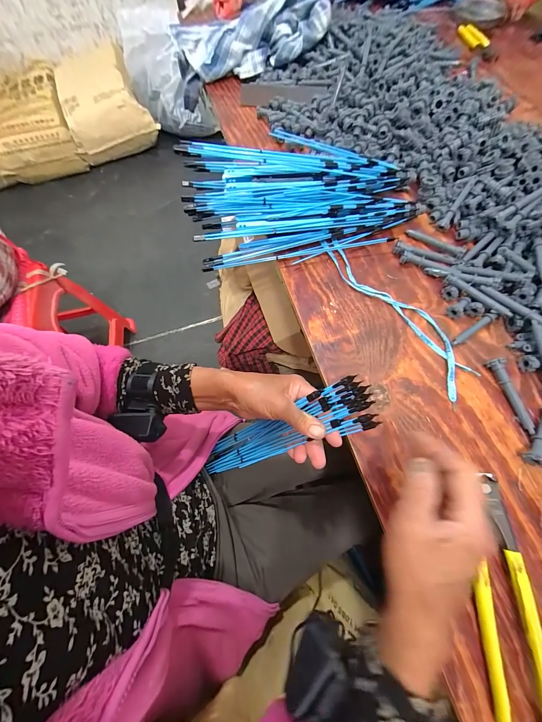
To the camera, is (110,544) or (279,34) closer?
(110,544)

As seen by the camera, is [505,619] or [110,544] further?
[505,619]

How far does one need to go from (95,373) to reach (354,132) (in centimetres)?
64.2

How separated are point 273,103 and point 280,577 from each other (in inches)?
37.96

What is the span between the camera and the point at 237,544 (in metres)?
0.458

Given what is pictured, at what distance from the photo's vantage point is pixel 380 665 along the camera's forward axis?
19.1 centimetres

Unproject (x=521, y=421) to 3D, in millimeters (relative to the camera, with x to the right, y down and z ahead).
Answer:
(307, 74, 335)

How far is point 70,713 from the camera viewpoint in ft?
0.492

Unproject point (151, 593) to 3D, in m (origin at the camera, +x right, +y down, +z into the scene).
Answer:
(-0.109, 0.212, 0.249)

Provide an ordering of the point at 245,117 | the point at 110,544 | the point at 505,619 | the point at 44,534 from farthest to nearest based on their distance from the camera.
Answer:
the point at 245,117 > the point at 505,619 > the point at 110,544 > the point at 44,534

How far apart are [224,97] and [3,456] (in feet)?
3.082

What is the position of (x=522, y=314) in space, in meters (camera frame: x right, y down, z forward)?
(0.336, -0.063, 0.365)

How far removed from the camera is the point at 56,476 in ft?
0.469

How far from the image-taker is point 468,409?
348 mm

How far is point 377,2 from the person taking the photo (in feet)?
2.854

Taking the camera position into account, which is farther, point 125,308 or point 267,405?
point 125,308

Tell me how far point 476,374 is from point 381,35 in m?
0.782

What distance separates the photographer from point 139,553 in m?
0.257

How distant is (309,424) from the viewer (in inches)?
12.33

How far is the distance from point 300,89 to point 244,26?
0.786 ft

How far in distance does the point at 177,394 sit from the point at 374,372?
0.261 metres

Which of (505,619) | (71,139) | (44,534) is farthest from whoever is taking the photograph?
(71,139)

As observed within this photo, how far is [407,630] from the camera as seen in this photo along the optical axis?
190 mm
